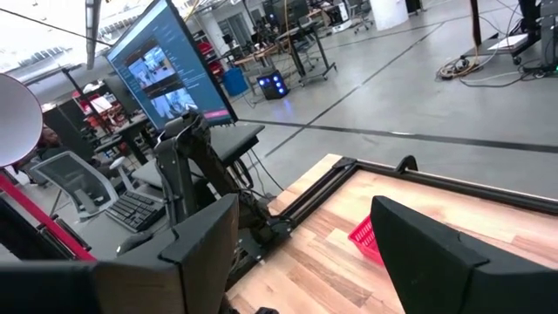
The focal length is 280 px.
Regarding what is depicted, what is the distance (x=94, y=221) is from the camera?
51.47 inches

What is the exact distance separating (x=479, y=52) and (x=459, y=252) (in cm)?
418.5

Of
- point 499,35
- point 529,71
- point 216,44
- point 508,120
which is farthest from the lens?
point 216,44

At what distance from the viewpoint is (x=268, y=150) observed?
12.246 feet

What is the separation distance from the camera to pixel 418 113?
2932 mm

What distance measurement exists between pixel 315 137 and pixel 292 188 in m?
2.556

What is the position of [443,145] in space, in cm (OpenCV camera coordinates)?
(136.3, -11.5, 234.1)

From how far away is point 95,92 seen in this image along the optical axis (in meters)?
4.073

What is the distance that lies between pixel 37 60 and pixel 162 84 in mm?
4871

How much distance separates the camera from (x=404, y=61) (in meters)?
4.442

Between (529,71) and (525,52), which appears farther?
(525,52)

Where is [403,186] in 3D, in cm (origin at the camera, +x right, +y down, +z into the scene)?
(33.2, 7.3, 75.8)

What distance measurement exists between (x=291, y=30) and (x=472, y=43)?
9.402 ft

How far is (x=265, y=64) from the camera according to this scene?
5.948 m

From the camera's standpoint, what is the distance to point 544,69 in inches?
101.30

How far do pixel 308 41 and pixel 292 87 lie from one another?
39.00 inches

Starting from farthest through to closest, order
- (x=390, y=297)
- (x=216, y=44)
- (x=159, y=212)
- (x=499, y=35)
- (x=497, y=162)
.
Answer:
(x=216, y=44) > (x=499, y=35) > (x=497, y=162) > (x=159, y=212) > (x=390, y=297)

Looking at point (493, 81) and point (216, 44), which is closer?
point (493, 81)

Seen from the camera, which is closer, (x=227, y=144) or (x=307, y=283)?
(x=307, y=283)

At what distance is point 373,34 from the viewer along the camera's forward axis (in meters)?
6.100

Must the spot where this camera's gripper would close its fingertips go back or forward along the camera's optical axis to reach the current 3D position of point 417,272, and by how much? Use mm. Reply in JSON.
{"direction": "back", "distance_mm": 33}

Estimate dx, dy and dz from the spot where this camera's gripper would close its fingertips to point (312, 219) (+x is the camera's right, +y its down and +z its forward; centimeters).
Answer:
(8.2, 15.3, 69.2)

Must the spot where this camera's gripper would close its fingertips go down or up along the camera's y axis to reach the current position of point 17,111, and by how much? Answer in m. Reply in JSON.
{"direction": "up", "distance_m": 0.086}

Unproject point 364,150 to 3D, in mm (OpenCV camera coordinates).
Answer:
(828, -84, 2780)

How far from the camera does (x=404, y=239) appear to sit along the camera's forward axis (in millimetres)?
82

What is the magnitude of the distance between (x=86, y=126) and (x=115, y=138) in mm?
863

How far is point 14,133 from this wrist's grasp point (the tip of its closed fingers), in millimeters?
481
